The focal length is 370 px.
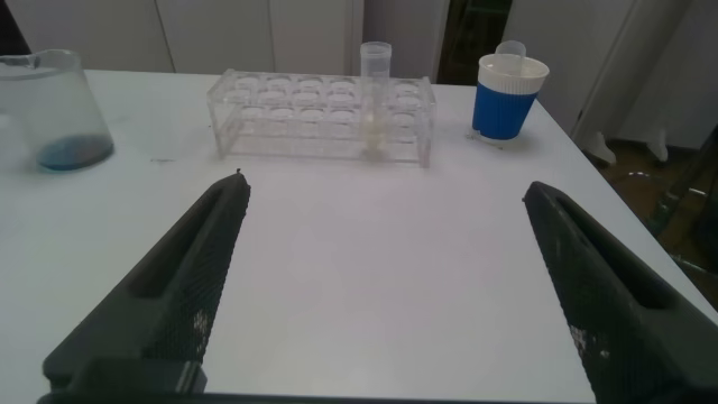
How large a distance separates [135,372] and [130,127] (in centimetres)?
49.4

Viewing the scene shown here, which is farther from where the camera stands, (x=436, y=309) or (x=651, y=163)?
(x=651, y=163)

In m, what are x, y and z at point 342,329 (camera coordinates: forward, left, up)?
(0.257, 0.010, -0.087)

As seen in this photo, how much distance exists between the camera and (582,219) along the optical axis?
0.096 m

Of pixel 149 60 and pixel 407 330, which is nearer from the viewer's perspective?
pixel 407 330

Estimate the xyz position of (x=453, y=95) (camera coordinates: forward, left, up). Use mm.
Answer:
(566, -152, 171)

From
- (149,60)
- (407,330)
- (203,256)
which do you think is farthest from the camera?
(149,60)

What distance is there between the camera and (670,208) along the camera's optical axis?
3.303 feet

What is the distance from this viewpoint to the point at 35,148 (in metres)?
0.374

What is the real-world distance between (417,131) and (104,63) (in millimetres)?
1363

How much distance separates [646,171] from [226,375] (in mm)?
2079

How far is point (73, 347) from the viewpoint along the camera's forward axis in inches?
2.52

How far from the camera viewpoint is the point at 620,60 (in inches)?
55.66

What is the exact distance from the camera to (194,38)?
1.327 meters

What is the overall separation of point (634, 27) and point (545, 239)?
66.81 inches

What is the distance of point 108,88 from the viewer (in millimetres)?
556

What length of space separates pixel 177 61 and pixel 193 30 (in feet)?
0.474

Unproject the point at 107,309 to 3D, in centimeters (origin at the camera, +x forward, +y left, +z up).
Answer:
(7.1, 4.9, -2.0)

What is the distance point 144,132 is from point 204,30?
3.437 feet

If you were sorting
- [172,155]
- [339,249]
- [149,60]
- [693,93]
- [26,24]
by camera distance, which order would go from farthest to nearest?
[693,93] > [149,60] > [26,24] > [172,155] > [339,249]

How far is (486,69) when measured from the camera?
0.411 m

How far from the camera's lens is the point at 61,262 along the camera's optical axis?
0.966ft

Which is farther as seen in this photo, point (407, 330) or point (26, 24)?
point (26, 24)
